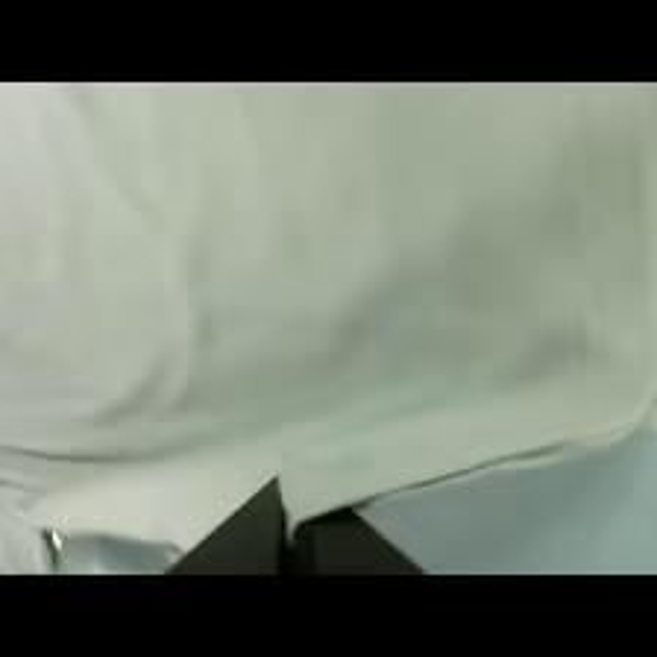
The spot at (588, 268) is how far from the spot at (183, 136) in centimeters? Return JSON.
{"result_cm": 15.7}
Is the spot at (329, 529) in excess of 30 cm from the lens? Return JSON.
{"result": false}
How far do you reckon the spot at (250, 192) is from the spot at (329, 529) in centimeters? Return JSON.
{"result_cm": 14.5}
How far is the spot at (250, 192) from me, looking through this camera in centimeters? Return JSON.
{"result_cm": 25.3}
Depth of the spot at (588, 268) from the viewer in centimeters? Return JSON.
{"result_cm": 19.5}
